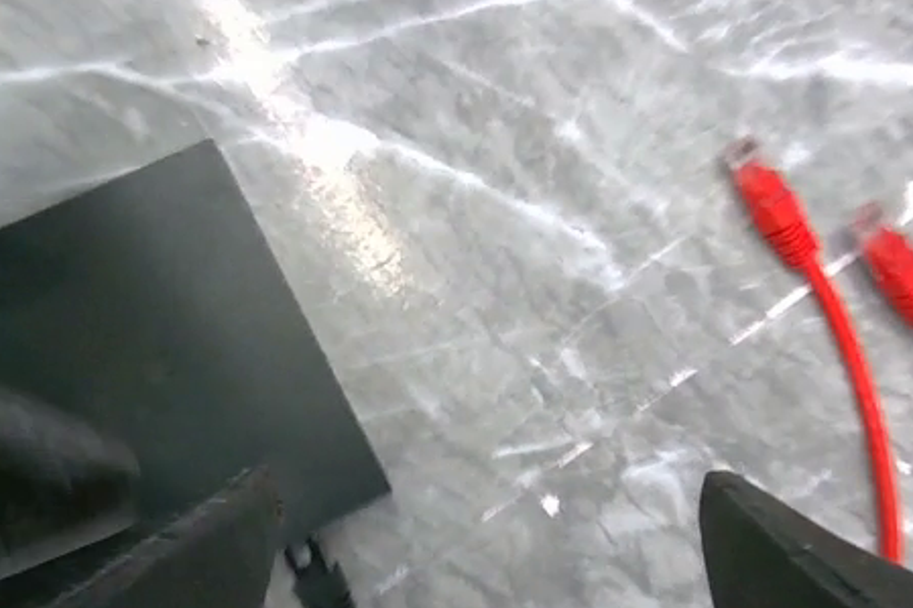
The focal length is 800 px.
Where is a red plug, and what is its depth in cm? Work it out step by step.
Pixel: (775, 212)
Opposite edges: (731, 145), (810, 263)
Size in pixels = sqrt((810 - 731)^2 + (263 - 145)^2) = 142 px
Real size: about 4.5 cm
Depth = focal length * real size / size in pixels = 800 * 4.5 / 142 = 25.4 cm
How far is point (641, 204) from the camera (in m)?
0.245
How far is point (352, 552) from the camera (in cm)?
22.8
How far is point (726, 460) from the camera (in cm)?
25.1
